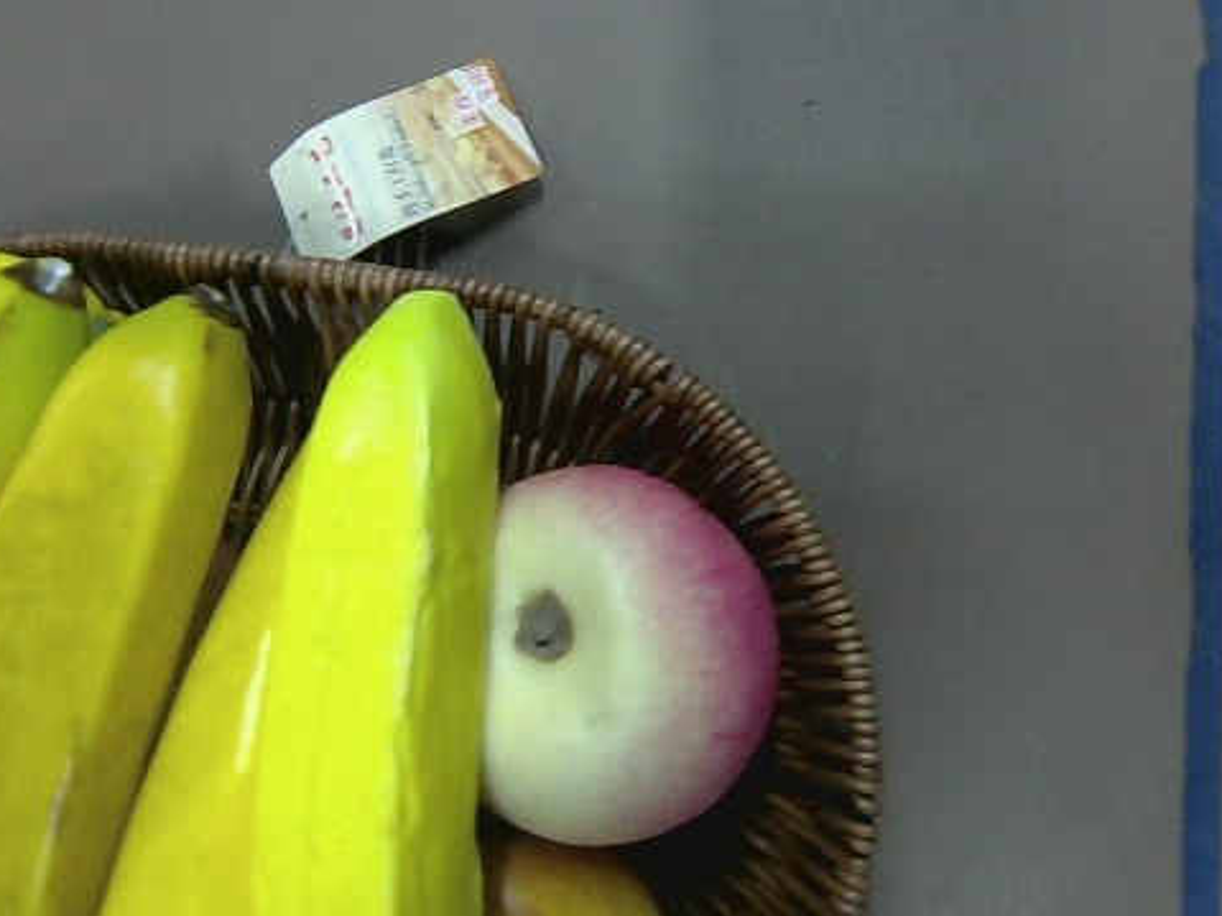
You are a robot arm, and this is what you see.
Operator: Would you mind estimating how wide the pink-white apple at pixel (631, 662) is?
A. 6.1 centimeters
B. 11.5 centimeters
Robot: A
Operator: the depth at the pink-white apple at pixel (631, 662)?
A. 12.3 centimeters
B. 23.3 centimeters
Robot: B
